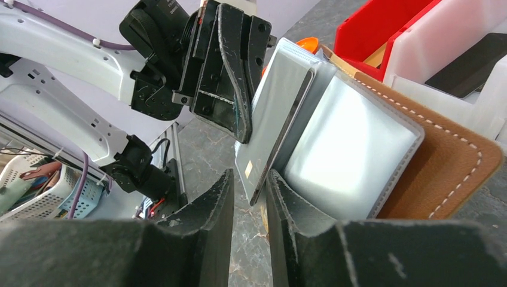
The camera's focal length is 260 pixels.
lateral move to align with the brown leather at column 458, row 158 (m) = right 0.069
